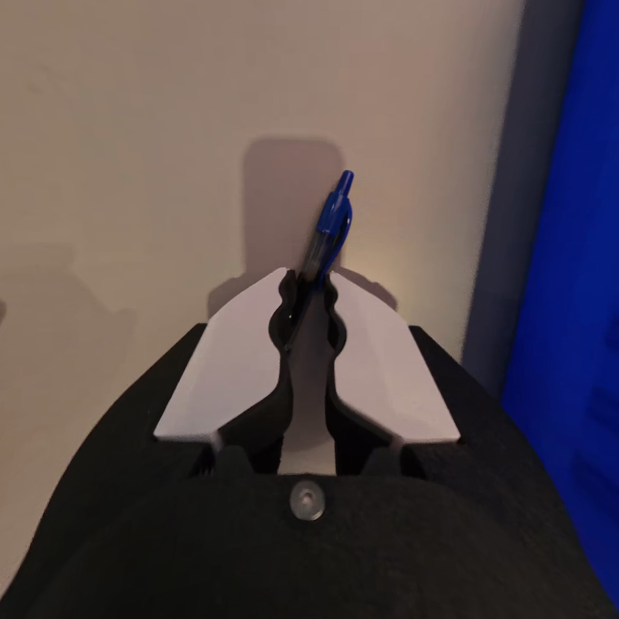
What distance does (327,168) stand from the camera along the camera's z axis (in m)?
0.134

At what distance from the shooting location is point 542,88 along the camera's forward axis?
0.401ft

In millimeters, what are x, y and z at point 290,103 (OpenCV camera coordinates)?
(-9, -95, 129)

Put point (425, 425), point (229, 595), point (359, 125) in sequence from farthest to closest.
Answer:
point (359, 125) → point (425, 425) → point (229, 595)

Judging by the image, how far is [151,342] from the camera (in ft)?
0.517

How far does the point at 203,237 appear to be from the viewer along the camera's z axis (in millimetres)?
144

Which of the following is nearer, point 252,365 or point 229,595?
point 229,595

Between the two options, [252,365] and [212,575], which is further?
[252,365]

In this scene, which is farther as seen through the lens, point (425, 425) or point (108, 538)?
point (425, 425)

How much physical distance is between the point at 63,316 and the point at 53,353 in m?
0.023

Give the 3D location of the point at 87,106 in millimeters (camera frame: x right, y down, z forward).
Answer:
(-105, -96, 134)

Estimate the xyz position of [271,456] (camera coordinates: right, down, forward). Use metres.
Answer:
(-0.021, 0.081, 0.165)

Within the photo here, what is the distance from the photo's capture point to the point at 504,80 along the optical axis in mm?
122

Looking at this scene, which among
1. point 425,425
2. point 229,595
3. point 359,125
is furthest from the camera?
point 359,125

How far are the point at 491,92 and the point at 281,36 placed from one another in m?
0.096

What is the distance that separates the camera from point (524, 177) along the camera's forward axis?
0.427 ft

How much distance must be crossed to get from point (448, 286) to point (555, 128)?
0.081m

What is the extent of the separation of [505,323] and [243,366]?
133 millimetres

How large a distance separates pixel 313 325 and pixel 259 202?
67mm

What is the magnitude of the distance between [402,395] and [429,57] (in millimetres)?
143

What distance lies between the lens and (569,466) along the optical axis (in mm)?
101

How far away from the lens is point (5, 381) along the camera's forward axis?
16.7 centimetres

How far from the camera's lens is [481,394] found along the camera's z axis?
7.3cm
